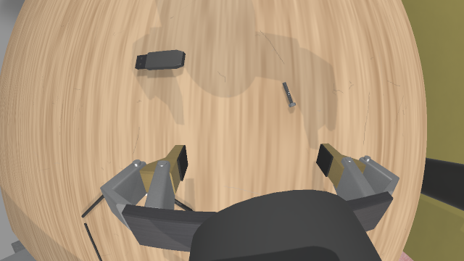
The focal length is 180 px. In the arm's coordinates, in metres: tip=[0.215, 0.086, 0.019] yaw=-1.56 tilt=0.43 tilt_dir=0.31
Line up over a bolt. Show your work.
Bolt: at (289, 95)
Where the gripper would land: (255, 152)
Gap right in the image ≈ 0.023 m
Gap up in the image ≈ 0.041 m
Image right, in the arm's axes = (cos(yaw), sin(yaw)) = (cos(-1.56), sin(-1.56)) = (0.011, -1.000)
Image up, in the arm's axes = (-sin(yaw), cos(yaw)) = (1.000, 0.011)
Move = gap right × image right + gap up × image up = 0.023 × (0.011, -1.000) + 0.041 × (1.000, 0.011) = (0.041, -0.023) m
New position = tip + move = (0.215, 0.086) + (0.041, -0.023) = (0.256, 0.063) m
Distance to move = √(0.041² + (-0.023)²) = 0.047 m
Lined up before the move (within 0.02 m)? 0.047 ≥ 0.02, so no
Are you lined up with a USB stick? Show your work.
USB stick: at (161, 60)
Where the gripper would land: (255, 152)
Gap right in the image ≈ -0.073 m
Gap up in the image ≈ 0.072 m
Image right, in the arm's axes = (cos(yaw), sin(yaw)) = (cos(-1.56), sin(-1.56)) = (0.011, -1.000)
Image up, in the arm's axes = (-sin(yaw), cos(yaw)) = (1.000, 0.011)
Move = gap right × image right + gap up × image up = -0.073 × (0.011, -1.000) + 0.072 × (1.000, 0.011) = (0.071, 0.074) m
New position = tip + move = (0.215, 0.086) + (0.071, 0.074) = (0.286, 0.160) m
Distance to move = √(0.071² + 0.074²) = 0.103 m
Lined up (within 0.02 m)? 0.103 ≥ 0.02, so no
